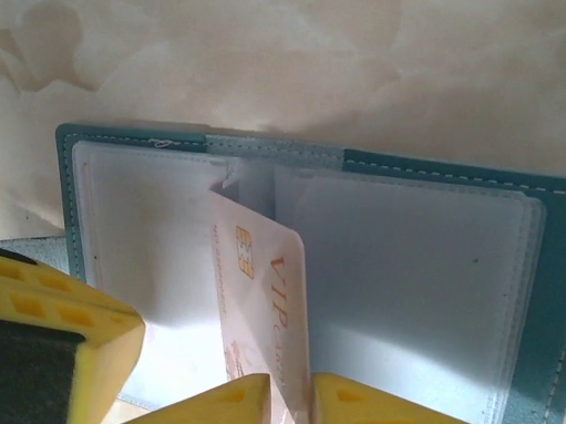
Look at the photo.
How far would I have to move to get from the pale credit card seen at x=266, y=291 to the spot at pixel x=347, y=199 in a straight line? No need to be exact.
0.03 meters.

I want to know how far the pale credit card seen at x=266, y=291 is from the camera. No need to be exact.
0.10 meters.

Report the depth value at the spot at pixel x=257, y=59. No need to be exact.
0.12 meters.

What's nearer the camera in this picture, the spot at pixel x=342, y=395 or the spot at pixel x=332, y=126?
The spot at pixel x=342, y=395.

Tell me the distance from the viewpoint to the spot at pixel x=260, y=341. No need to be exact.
0.11 meters.

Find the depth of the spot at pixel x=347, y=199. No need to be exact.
0.12 meters.

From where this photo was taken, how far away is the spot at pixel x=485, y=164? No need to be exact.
0.10 meters.

